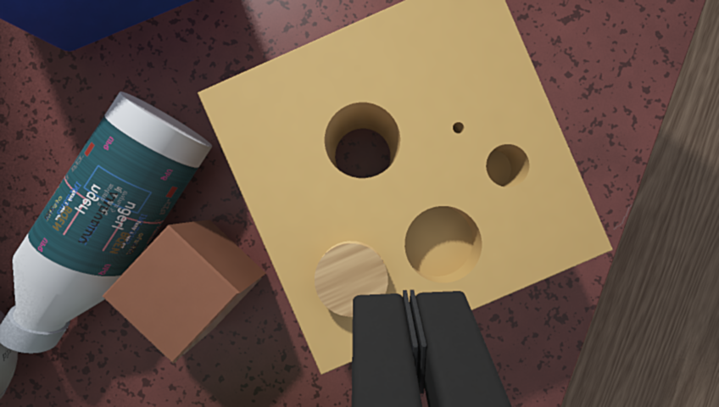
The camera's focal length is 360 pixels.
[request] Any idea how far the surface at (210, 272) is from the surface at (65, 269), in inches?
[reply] About 3.0 inches
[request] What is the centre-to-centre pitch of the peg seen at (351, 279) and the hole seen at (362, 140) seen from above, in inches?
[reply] About 2.6 inches
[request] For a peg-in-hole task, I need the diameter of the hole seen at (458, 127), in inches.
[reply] About 0.2 inches
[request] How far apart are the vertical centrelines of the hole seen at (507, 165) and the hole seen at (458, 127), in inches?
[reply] About 1.2 inches
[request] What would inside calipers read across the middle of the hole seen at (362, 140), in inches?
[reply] About 1.5 inches
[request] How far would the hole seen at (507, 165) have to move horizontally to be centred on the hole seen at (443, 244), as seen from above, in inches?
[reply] About 1.9 inches
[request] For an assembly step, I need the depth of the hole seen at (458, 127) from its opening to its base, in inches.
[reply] About 0.4 inches
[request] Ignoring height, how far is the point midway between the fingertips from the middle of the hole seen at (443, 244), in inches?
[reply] About 1.1 inches
